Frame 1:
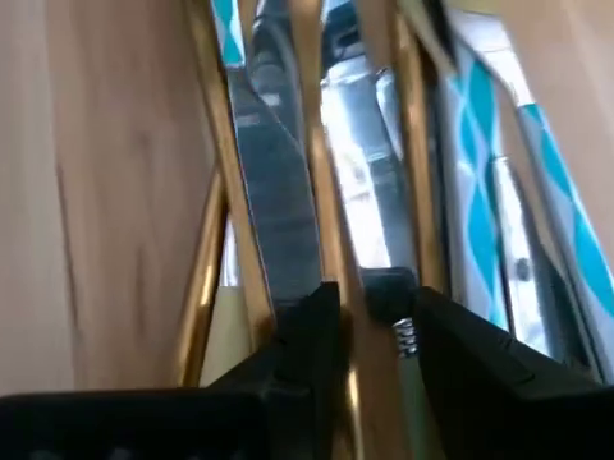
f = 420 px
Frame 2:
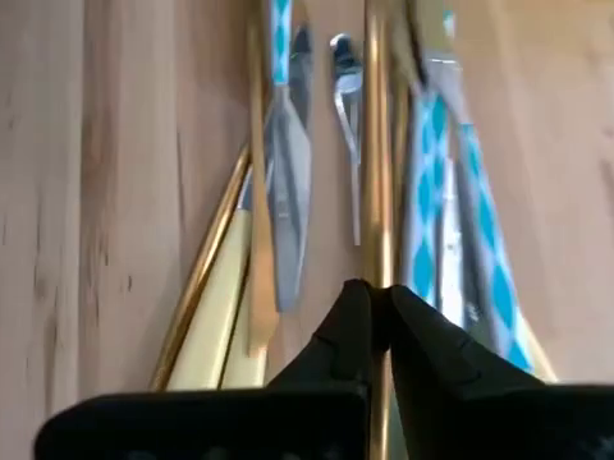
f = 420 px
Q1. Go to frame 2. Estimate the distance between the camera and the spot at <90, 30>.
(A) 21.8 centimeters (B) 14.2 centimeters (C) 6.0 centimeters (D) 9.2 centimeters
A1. (A)

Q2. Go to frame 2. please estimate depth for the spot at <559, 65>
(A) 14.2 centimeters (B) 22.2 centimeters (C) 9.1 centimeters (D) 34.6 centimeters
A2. (B)

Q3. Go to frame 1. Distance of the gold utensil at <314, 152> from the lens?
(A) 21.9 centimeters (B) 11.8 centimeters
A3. (B)

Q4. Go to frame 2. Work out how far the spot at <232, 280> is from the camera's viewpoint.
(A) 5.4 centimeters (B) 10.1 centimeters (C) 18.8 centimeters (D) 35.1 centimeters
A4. (C)

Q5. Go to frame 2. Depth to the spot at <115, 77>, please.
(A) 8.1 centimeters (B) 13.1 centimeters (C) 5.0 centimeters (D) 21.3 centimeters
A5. (D)

